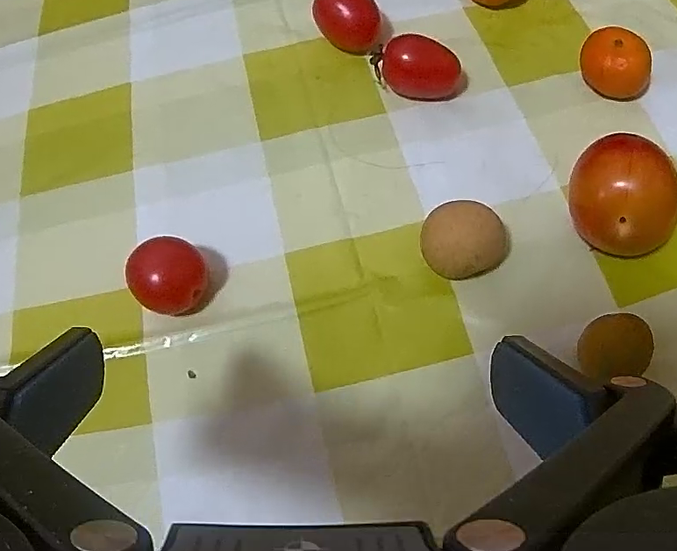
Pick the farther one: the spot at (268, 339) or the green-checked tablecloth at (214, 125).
The farther one is the green-checked tablecloth at (214, 125).
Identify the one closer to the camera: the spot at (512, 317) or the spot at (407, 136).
The nearer one is the spot at (512, 317).
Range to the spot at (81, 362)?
Approximately 12.6 cm.
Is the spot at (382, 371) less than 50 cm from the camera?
Yes
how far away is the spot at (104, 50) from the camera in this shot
About 31.3 cm from the camera.
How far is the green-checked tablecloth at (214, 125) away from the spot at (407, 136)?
Estimated: 8.6 cm.
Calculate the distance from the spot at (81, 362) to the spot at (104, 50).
Approximately 24.1 cm.
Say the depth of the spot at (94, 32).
It's 32.1 cm away.
